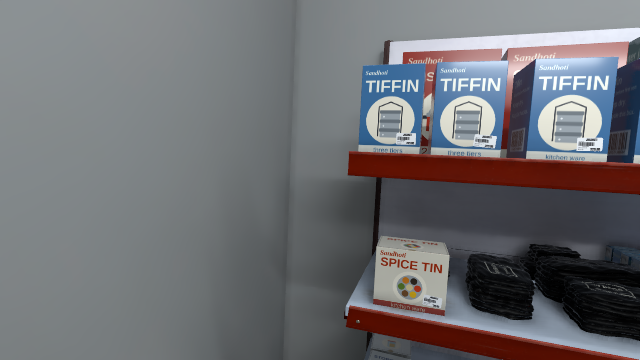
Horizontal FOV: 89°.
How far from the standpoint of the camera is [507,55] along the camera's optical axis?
2.897 feet

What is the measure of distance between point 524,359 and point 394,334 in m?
0.253

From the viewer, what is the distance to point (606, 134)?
0.590 metres

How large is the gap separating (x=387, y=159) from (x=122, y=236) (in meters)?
0.551

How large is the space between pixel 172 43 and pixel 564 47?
96.1 cm

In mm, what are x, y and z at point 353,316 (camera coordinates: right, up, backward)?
(77, -314, -756)

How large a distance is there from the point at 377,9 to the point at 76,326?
1.322m

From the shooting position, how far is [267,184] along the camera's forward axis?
123.1 centimetres

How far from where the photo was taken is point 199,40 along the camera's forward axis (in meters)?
0.820

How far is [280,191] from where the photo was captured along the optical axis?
1347mm

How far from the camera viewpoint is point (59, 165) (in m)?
0.526

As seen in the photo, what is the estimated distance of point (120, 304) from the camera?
0.653 metres

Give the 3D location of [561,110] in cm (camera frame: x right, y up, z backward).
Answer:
(44.5, 12.8, -60.5)

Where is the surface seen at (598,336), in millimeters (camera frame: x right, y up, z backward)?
(575, -323, -678)

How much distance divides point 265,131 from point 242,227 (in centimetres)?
35.3

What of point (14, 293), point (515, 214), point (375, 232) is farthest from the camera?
point (375, 232)

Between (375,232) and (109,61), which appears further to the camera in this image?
(375,232)

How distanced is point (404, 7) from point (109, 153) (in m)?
1.126

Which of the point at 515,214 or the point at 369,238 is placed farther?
the point at 369,238

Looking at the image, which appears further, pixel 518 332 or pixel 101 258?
pixel 518 332

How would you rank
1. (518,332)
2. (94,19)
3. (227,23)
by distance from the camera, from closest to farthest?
(94,19), (518,332), (227,23)

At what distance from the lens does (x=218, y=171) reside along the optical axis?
3.061 feet

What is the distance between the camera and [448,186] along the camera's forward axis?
1166mm
